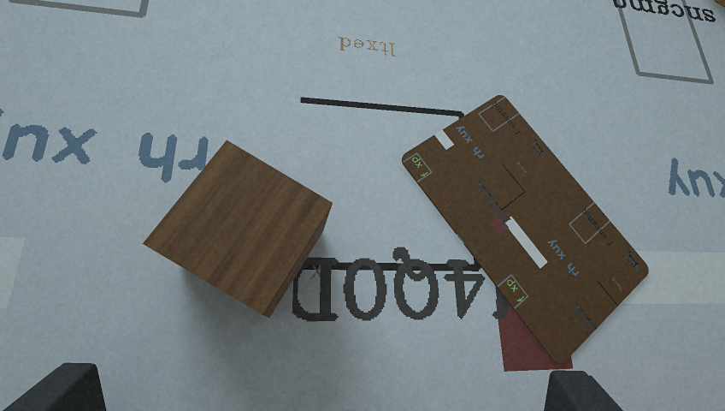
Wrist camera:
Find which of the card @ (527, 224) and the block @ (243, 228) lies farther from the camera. The card.
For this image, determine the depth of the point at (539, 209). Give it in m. Approximately 0.137 m.
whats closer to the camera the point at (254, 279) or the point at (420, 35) The point at (254, 279).
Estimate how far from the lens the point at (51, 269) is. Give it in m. Approximately 0.104 m.
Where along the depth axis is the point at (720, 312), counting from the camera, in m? Approximately 0.138 m.
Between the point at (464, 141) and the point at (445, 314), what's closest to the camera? The point at (445, 314).
